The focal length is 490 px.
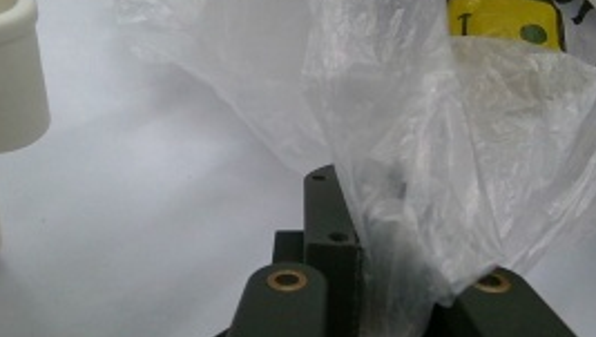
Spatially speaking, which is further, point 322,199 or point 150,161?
point 150,161

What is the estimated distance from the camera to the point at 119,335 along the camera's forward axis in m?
0.127

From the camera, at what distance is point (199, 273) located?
0.146 m

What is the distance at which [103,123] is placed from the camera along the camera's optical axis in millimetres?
189

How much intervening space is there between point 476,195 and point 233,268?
89mm

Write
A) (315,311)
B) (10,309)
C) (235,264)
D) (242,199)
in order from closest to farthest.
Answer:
(315,311)
(10,309)
(235,264)
(242,199)

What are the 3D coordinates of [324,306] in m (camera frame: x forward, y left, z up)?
(0.069, -0.004, -0.020)

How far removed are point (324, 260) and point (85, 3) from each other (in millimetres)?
229

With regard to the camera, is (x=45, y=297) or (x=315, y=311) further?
(x=45, y=297)

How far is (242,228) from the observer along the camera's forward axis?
16.3 cm

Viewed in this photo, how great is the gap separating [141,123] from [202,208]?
0.164 ft

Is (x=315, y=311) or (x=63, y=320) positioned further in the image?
(x=63, y=320)

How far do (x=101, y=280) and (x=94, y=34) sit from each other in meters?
0.140

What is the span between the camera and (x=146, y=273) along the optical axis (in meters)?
0.143

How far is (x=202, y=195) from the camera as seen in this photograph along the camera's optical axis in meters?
0.171

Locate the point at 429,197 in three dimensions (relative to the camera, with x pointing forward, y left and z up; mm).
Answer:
(80, -22, -5)

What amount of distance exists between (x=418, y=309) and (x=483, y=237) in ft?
0.052

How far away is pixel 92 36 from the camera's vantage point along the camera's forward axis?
23.2 cm

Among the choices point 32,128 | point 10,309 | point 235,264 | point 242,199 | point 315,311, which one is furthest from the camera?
point 242,199

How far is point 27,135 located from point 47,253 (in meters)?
0.067

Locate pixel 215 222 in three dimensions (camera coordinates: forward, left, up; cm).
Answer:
(16.3, 2.8, -1.8)

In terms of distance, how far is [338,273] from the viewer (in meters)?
0.080

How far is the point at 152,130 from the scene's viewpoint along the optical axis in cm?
19.1
